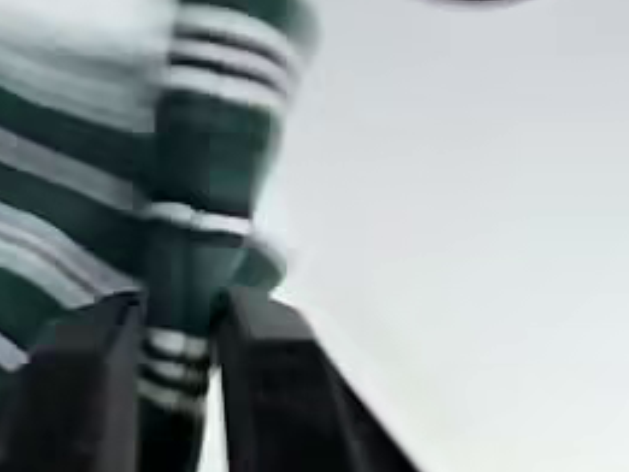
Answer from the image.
how much deeper in the frame is the surface at [18, 309] than the surface at [196, 263]
=> 1.1 inches more distance.
Please report the distance between the lens and the surface at [389, 15].
=> I'd estimate 9.6 inches.
What distance is the surface at [377, 441] from the camera at?
=> Depth: 2.8 inches.
How far is the surface at [172, 393] from me, looking through this camera?
=> It's about 3.7 inches away.
In this photo, does the surface at [273, 405] lie less than 6.9 inches from the point the shot was taken from? Write 1 for yes and 0 for no.
=> 1
Estimate depth: the surface at [22, 314].
=> 5.0 inches.
Please estimate how far the surface at [389, 15] lies from the surface at [172, 393].
=> About 7.1 inches apart.
how far is the surface at [196, 263] from the surface at [377, 441] in real life
=> About 1.5 inches apart.
